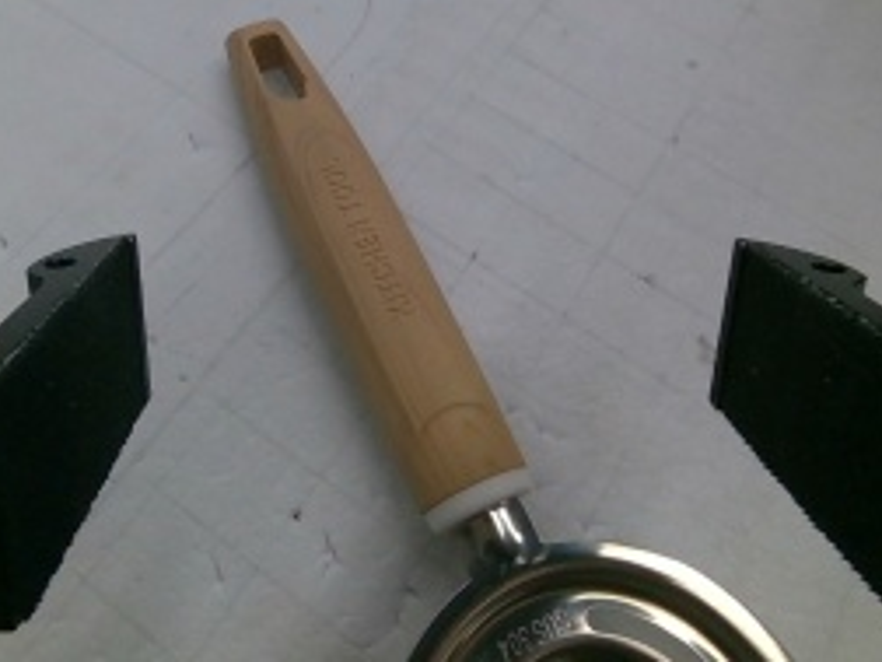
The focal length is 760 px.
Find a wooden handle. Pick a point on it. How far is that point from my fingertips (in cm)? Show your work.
Where the fingertips would meet: pixel (422, 292), depth ~ 11.4 cm
Wooden handle: pixel (425, 387), depth ~ 13.7 cm
Forward = object depth - fingertip depth = 13.7 - 11.4 = 2.3 cm
Right of the fingertips ~ 0.3 cm
Down from the fingertips ~ 1.9 cm
Straight-line distance = sqrt(forward**2 + right**2 + down**2) = sqrt(2.3**2 + 0.3**2 + 1.9**2) = 3.0 cm
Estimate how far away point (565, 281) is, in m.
0.17
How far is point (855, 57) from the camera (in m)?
0.21
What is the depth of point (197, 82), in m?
0.19
